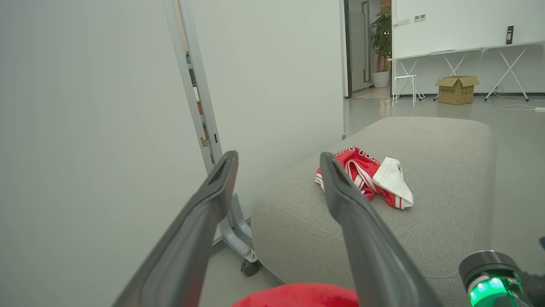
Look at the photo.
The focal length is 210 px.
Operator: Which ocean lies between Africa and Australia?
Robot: The Indian Ocean lies between Africa and Australia.
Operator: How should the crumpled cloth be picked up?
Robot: Pinch a raised fold gently
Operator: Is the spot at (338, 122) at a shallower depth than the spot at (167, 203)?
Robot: No
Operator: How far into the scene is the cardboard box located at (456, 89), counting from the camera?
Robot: 262.5 centimetres
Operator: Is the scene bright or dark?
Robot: Bright
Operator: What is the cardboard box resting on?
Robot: The floor
